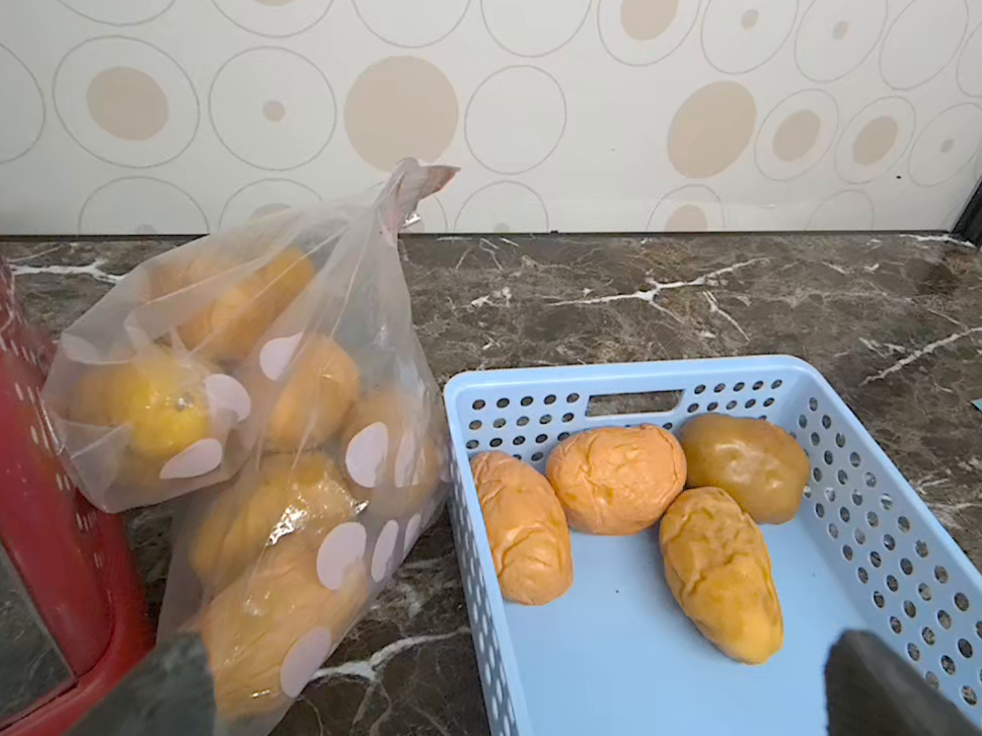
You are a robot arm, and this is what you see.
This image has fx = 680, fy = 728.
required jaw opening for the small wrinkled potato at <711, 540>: 55 mm
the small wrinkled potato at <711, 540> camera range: 374 mm
